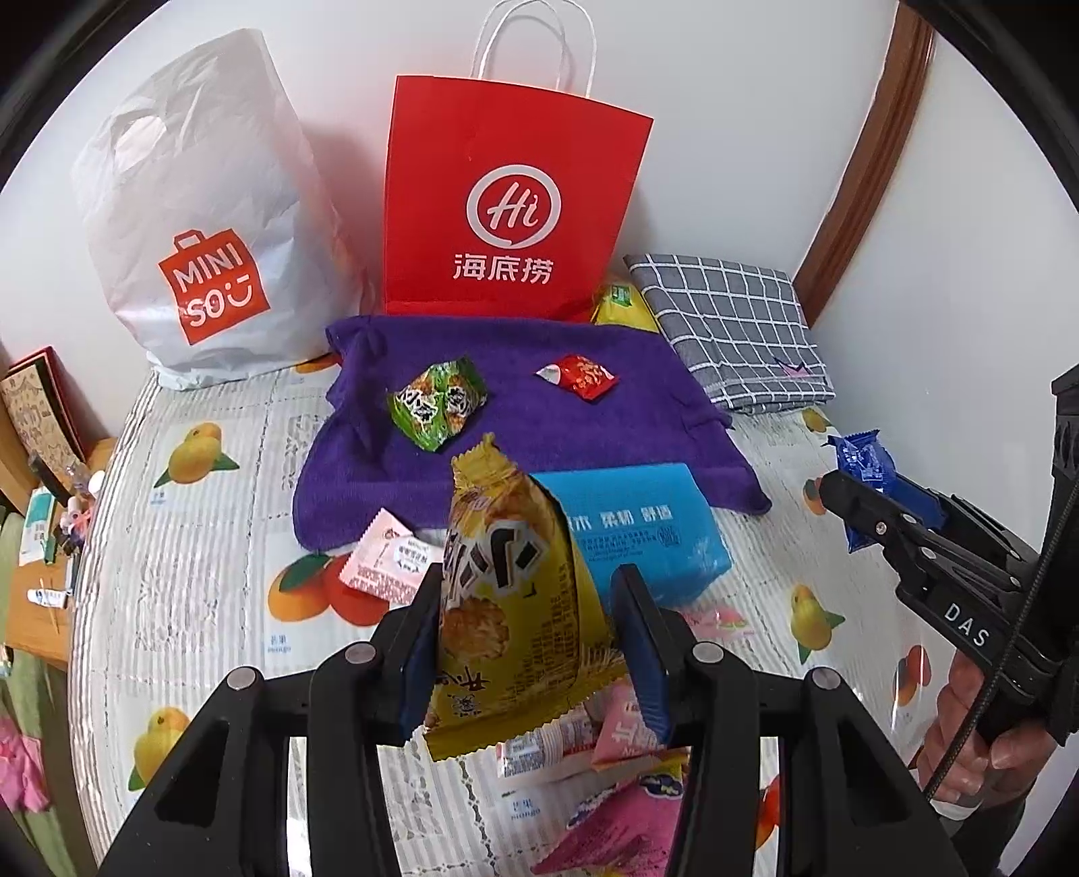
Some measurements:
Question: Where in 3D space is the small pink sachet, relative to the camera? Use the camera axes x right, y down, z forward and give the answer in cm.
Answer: (-8.8, 5.6, 24.1)

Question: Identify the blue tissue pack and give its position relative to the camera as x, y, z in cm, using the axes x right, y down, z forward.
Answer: (6.5, 3.8, 24.0)

